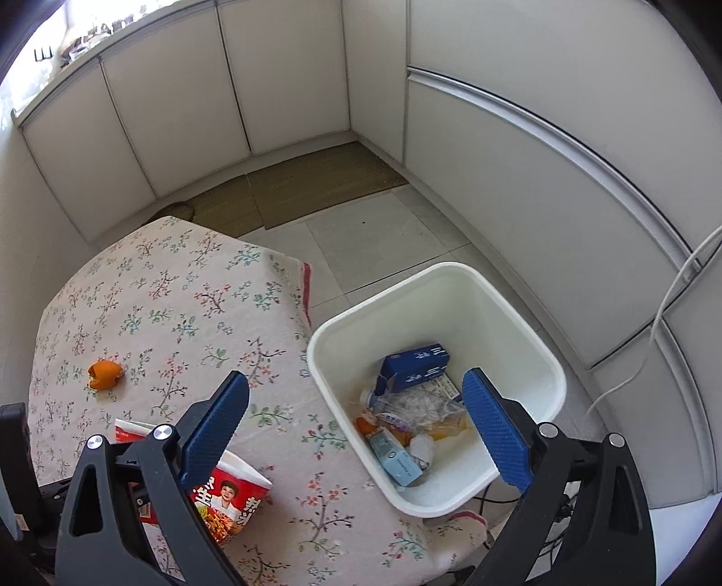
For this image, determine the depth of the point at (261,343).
0.280 meters
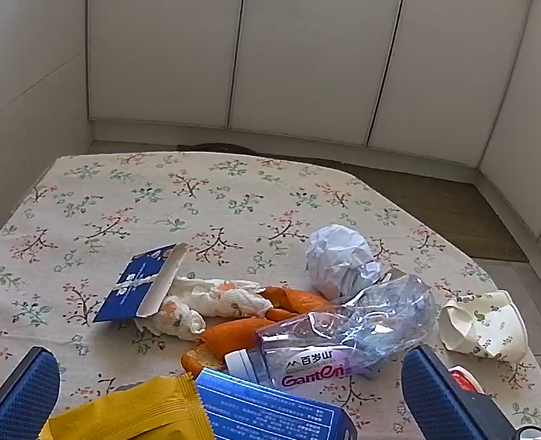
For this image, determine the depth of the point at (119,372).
0.309 meters
